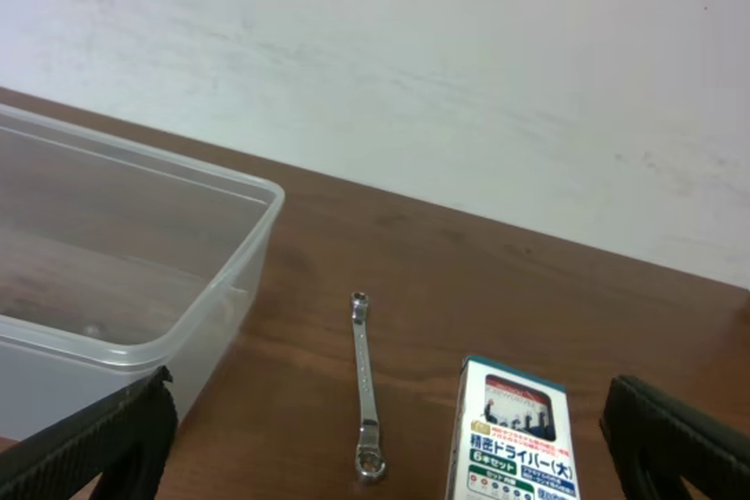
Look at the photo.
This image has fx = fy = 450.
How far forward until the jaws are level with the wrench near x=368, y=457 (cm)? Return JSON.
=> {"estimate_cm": 12.4}
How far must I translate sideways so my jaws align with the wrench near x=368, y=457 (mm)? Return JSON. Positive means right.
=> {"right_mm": -11}
